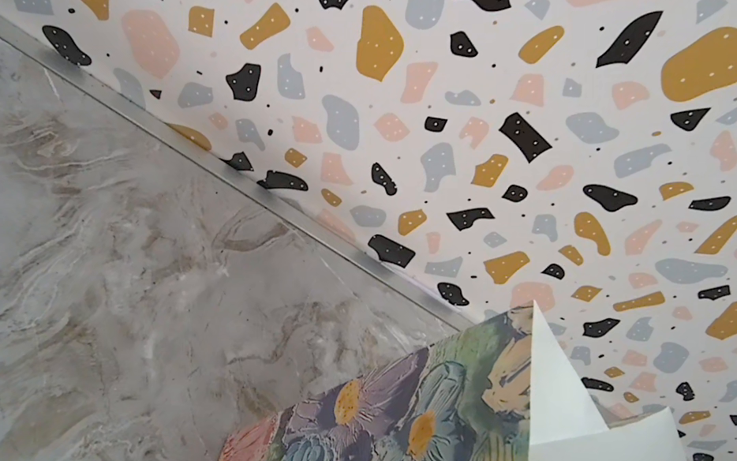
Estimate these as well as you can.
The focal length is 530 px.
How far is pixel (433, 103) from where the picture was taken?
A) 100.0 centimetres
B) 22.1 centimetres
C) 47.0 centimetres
C)
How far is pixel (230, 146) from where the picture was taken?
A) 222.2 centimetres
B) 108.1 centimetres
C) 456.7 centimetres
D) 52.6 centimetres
D)
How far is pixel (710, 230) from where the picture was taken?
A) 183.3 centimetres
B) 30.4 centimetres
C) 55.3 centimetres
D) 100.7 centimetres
C)
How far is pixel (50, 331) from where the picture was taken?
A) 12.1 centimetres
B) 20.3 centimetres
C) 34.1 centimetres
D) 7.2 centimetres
C)
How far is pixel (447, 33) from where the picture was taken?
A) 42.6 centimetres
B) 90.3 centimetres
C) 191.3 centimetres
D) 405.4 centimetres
A)
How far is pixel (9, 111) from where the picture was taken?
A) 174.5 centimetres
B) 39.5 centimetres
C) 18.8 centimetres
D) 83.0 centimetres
B)
